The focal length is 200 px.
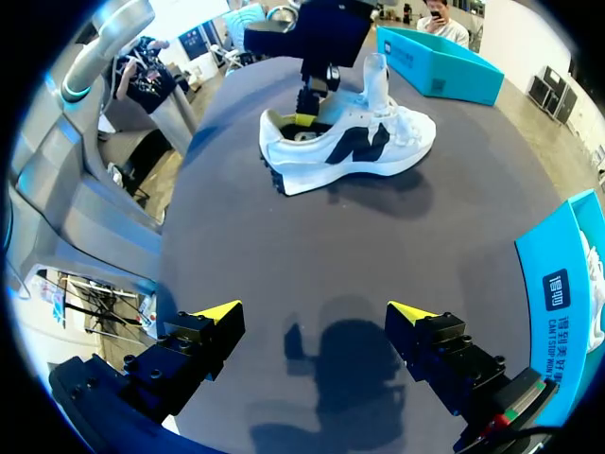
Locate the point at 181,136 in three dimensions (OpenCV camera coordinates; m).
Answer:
(-1.075, -0.772, 1.198)

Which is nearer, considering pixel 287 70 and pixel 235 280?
pixel 235 280

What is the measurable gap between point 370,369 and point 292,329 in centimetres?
10.9

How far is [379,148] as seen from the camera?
250 millimetres

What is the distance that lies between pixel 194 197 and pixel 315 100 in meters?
0.29

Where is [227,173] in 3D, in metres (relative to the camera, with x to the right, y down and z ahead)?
(-0.171, -0.115, 0.348)

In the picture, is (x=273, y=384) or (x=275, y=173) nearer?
(x=273, y=384)

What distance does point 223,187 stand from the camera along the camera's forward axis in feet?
1.10

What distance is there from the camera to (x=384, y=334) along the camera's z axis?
0.674ft

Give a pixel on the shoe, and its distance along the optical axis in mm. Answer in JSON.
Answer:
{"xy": [350, 146], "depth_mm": 238}

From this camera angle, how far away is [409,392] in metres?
0.17

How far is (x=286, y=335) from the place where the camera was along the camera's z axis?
0.732 feet

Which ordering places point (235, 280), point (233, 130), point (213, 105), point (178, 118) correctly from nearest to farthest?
1. point (235, 280)
2. point (233, 130)
3. point (213, 105)
4. point (178, 118)

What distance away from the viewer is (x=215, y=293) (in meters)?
0.26

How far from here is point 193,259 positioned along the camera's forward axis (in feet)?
0.94

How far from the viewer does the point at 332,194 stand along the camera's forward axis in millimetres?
290

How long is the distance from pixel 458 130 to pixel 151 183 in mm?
2636

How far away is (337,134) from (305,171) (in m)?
0.07
